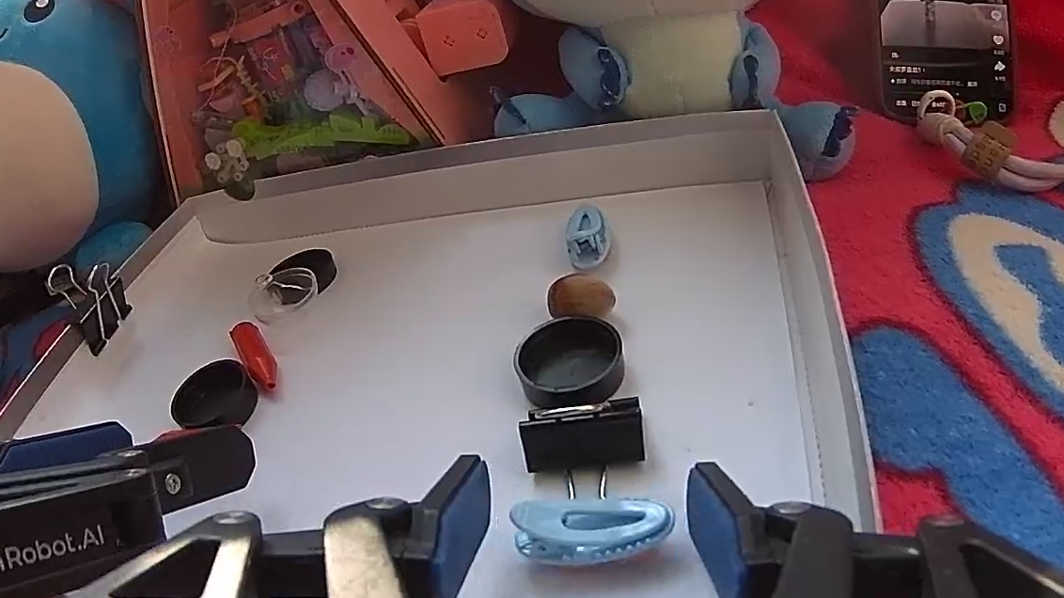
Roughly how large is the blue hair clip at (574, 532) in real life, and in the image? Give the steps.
Actual size: about 3.9 cm
Edges: (513, 534), (673, 529)
Apparent size = sqrt((673 - 513)^2 + (534 - 529)^2) = 160 px
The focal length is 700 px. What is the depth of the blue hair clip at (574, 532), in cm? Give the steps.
Depth = focal length * actual size / apparent size = 700 * 3.9 / 160 = 17.1 cm
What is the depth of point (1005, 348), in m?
0.191
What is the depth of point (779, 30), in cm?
34.2
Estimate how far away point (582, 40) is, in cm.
28.8
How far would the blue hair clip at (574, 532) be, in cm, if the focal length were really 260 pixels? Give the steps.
Depth = focal length * actual size / apparent size = 260 * 3.9 / 160 = 6.3 cm
